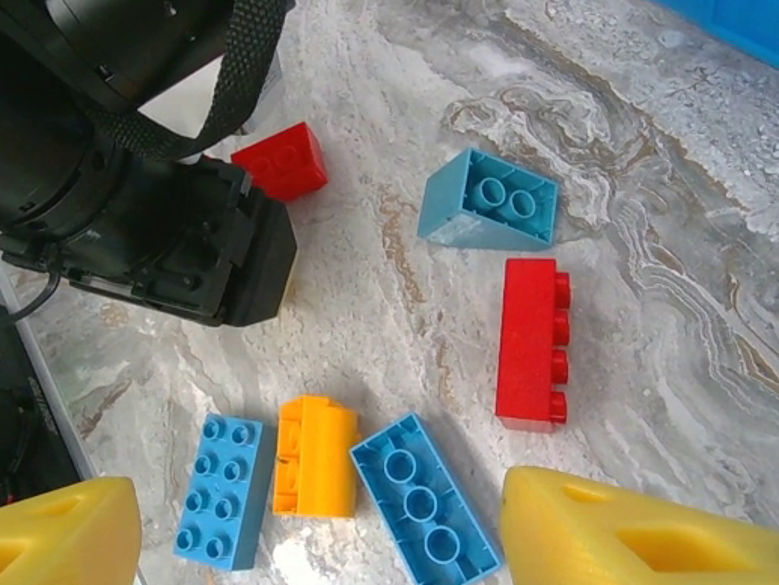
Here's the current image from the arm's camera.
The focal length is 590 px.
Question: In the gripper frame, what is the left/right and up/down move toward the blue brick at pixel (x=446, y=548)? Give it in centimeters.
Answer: It's 4.9 centimeters to the right and 11.3 centimeters down.

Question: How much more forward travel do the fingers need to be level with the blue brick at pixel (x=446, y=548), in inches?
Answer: Approx. 3.3 inches.

